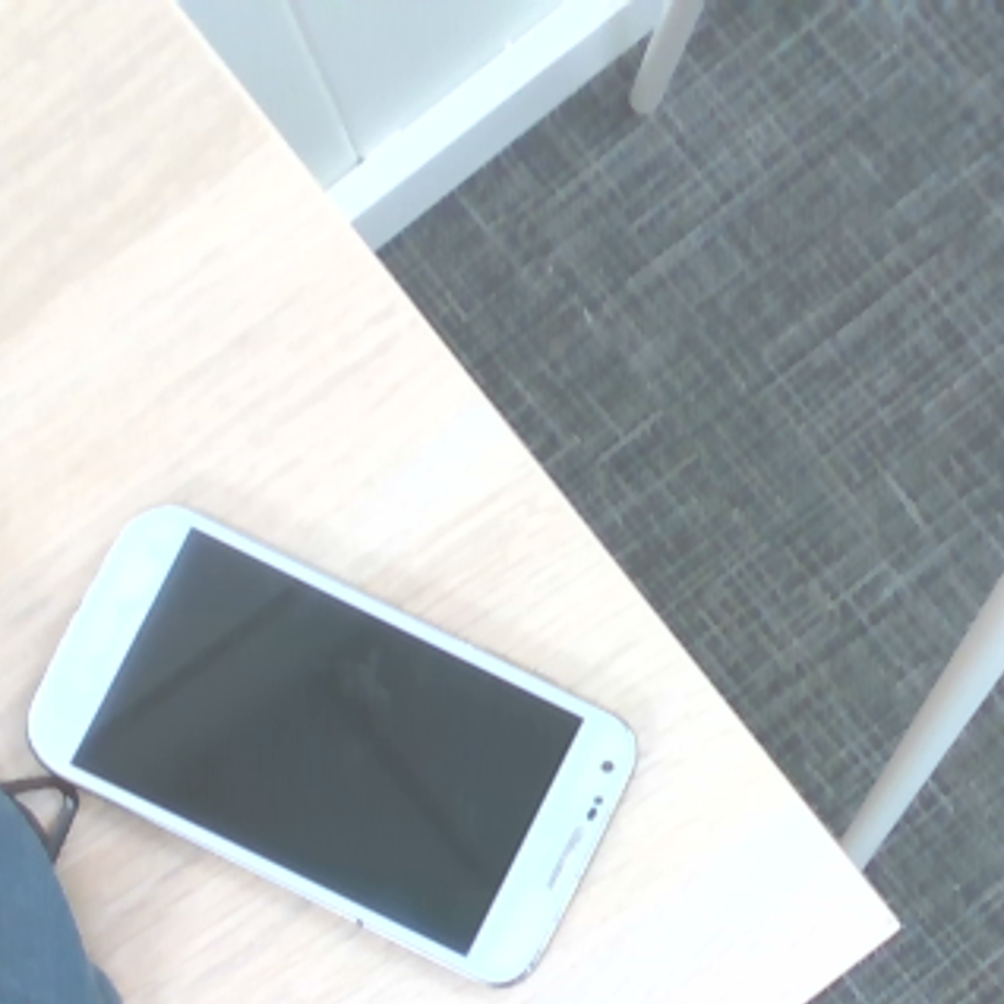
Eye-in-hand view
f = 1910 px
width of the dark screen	5.9 cm
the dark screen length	9.8 cm
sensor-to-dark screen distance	43.2 cm
